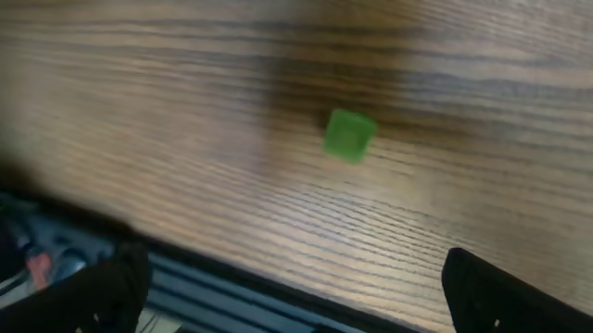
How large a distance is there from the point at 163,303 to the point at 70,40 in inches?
9.86

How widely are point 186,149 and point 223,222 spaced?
6.9 centimetres

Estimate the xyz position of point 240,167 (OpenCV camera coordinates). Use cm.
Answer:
(-4.5, -0.2, 24.2)

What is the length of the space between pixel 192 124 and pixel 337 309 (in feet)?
0.639

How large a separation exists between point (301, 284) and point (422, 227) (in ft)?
0.361

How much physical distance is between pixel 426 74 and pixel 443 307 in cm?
17.4

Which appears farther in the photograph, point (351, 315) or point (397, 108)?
point (351, 315)

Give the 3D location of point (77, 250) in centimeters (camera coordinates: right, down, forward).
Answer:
(-20.9, 7.7, 28.5)

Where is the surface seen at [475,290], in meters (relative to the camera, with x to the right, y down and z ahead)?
(0.048, 0.032, 0.080)

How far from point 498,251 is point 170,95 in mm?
271

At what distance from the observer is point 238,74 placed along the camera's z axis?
22.4 cm

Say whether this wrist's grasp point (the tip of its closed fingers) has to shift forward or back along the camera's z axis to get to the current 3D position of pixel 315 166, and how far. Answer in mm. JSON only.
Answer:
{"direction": "forward", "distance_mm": 129}

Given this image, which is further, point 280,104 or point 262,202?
point 262,202

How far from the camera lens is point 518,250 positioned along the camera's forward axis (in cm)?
20.6

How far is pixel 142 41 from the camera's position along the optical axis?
236 mm

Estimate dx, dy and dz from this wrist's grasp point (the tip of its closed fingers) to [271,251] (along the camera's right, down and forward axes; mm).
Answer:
(-21, 40, 157)

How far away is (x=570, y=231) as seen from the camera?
196mm

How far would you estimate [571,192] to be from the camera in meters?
0.190

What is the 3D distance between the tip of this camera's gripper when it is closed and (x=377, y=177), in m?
0.135

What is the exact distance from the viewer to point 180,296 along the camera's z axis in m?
0.284

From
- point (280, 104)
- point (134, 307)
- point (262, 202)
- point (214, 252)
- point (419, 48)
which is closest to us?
point (134, 307)

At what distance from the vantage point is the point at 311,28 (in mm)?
204

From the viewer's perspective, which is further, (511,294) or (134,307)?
(134,307)

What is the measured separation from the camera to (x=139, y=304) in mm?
93

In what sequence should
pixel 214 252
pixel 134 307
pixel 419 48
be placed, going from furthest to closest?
pixel 214 252 → pixel 419 48 → pixel 134 307

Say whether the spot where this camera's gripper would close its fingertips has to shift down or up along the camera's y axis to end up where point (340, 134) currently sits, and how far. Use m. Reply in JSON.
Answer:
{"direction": "up", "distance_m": 0.051}

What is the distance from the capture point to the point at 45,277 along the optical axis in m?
0.298
